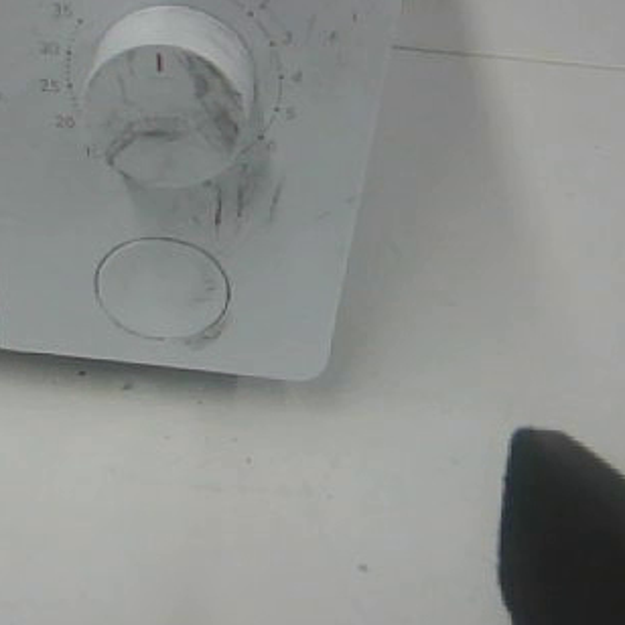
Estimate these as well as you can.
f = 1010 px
Can the hand, opened 7cm, get around the round button?
Yes.
How far is the round button from where the picture was taken?
26.8cm from the camera.
How far off is the timer knob from whoever took this picture?
Approximately 21.2cm.
